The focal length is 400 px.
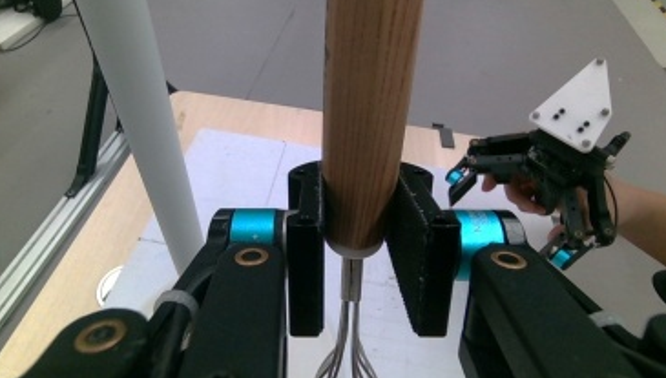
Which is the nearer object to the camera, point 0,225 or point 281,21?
point 0,225

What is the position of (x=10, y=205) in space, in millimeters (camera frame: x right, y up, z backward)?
(-999, -51, -1174)

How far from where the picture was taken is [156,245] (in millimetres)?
449

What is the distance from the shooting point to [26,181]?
4.067 feet

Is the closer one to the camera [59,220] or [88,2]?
[88,2]

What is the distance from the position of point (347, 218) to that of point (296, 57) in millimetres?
1881

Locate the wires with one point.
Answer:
[347, 360]

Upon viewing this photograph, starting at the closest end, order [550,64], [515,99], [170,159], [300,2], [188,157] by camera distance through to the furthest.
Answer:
[170,159] → [188,157] → [515,99] → [550,64] → [300,2]

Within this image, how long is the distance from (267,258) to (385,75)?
42mm

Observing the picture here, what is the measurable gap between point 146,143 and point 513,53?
91.02 inches

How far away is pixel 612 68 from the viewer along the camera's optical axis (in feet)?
6.914

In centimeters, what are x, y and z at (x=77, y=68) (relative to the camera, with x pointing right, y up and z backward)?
(-111.0, 52.3, -164.4)

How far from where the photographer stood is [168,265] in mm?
433

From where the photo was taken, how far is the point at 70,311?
39.9cm

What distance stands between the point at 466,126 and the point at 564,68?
2.756 feet

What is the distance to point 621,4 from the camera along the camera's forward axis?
2704 mm

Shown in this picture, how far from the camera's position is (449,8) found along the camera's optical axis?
239.2 cm

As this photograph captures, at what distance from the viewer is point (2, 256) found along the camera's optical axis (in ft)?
3.503
